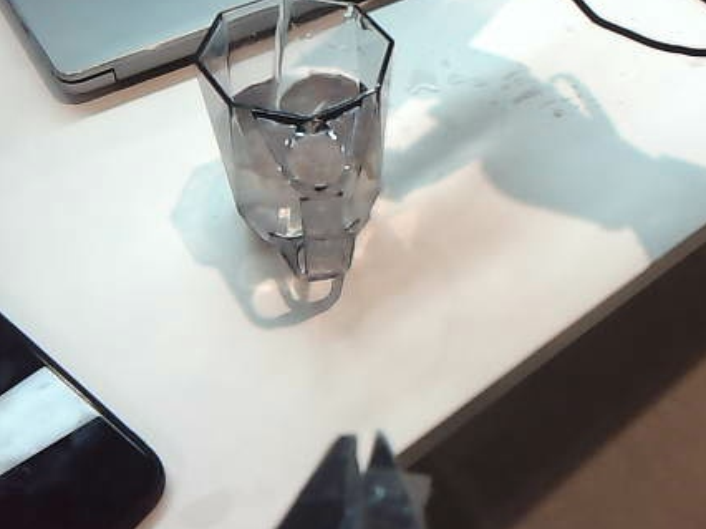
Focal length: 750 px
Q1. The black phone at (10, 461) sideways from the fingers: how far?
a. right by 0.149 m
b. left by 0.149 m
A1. b

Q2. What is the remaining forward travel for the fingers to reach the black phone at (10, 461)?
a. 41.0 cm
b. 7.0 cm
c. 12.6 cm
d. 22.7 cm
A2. c

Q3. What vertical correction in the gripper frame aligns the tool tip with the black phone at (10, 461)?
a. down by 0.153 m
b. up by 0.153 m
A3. a

